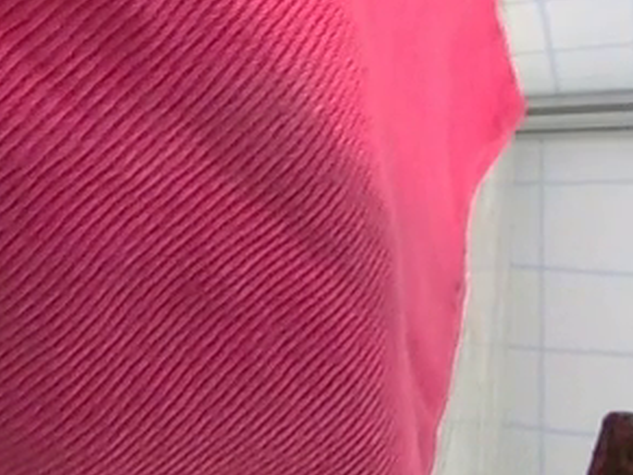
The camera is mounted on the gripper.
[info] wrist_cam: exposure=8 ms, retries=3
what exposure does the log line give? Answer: 8 ms
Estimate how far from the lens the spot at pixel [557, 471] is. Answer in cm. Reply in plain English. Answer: It's about 76.6 cm away.
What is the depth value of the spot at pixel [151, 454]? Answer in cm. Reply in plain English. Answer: I'd estimate 11.1 cm.
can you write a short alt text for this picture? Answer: a close-up of bright pink cloth hanging in front of a white tiled wall.
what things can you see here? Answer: there's a pink ribbed cloth, a white tiled wall, a grey horizontal bar and a bit of something dark brown in the bottom right corner.
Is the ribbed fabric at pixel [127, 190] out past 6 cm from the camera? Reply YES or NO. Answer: YES.
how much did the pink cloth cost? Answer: i can't tell what it cost just from a photo.
